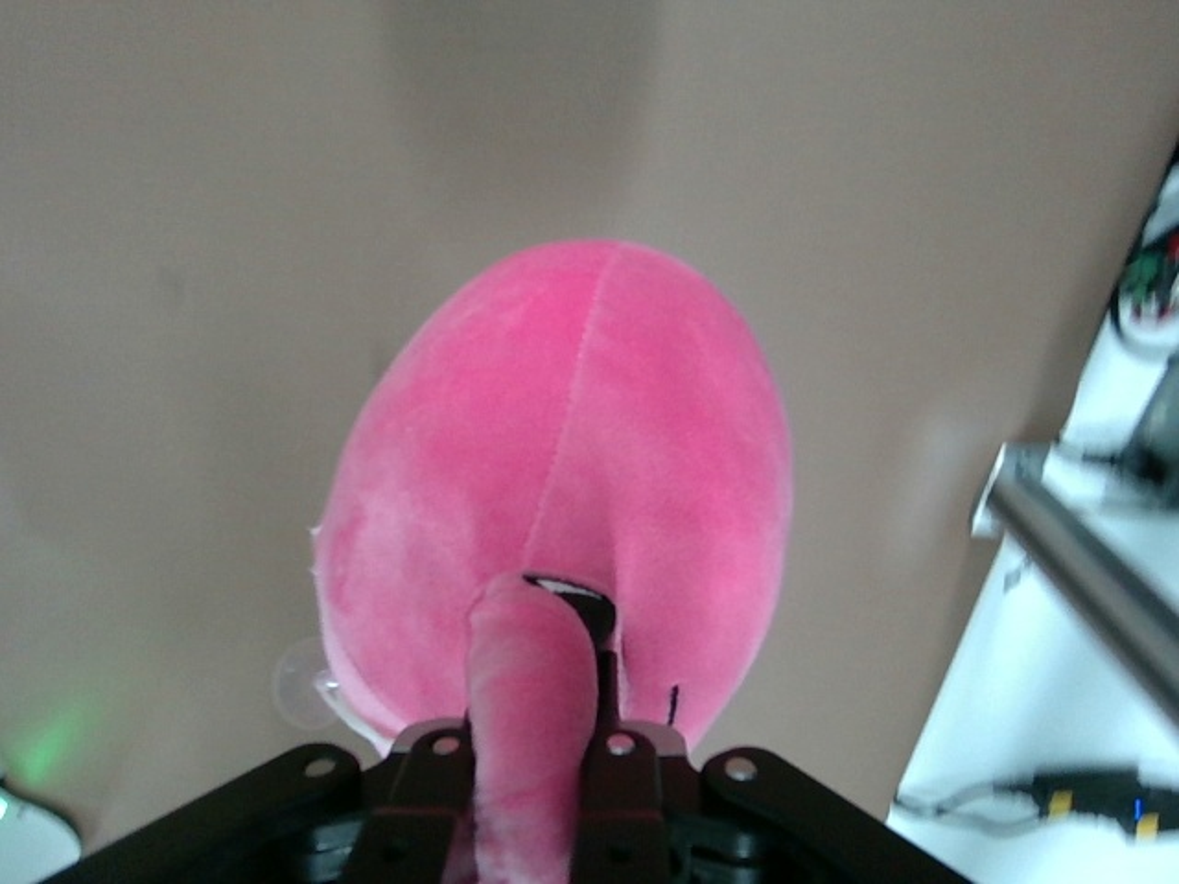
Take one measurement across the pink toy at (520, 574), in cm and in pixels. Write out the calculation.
True span ≈ 14.8 cm
Edges: (377, 728), (749, 331)
Apparent span = √((749 - 377)² + (728 - 331)²) = 544 px
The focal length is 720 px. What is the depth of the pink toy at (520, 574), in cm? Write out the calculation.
Depth = focal length · true span / apparent span = 720 · 14.8 / 544 = 19.6 cm
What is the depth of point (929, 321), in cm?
52.8
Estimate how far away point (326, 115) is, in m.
0.459
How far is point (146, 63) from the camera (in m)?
0.444
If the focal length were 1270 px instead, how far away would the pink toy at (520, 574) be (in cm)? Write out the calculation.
Depth = focal length · true span / apparent span = 1270 · 14.8 / 544 = 34.6 cm
